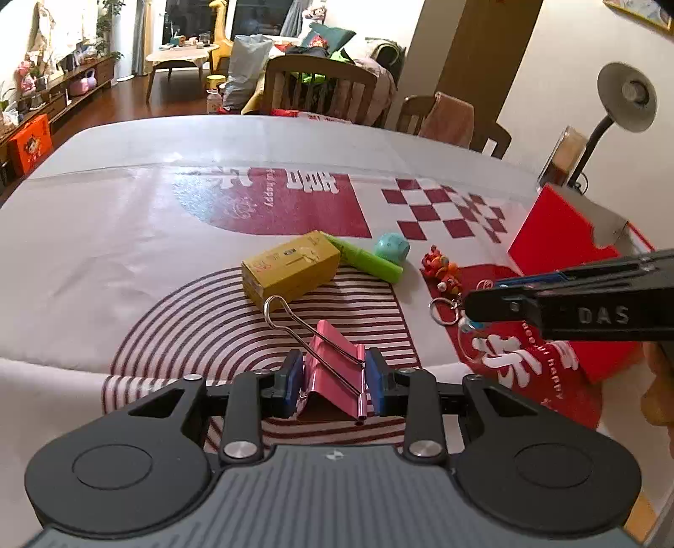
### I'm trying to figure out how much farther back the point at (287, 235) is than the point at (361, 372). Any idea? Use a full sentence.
The point at (287, 235) is more remote from the camera than the point at (361, 372) by 14.5 cm.

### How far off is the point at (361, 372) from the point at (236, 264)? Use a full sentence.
The Euclidean distance from the point at (236, 264) to the point at (361, 372) measures 15.2 cm.

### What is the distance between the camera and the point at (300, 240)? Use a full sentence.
The distance between the camera and the point at (300, 240) comes out to 24.0 cm.

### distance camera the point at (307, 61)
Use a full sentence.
The distance from the camera to the point at (307, 61) is 101.0 cm.

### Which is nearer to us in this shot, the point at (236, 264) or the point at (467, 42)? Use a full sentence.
Looking at the point at (236, 264) and the point at (467, 42), the camera sits closer to the point at (236, 264).

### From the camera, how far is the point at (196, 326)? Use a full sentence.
The camera is separated from the point at (196, 326) by 20.4 cm.

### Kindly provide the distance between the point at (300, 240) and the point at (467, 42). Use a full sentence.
The straight-line distance between the point at (300, 240) and the point at (467, 42) is 228.3 cm.

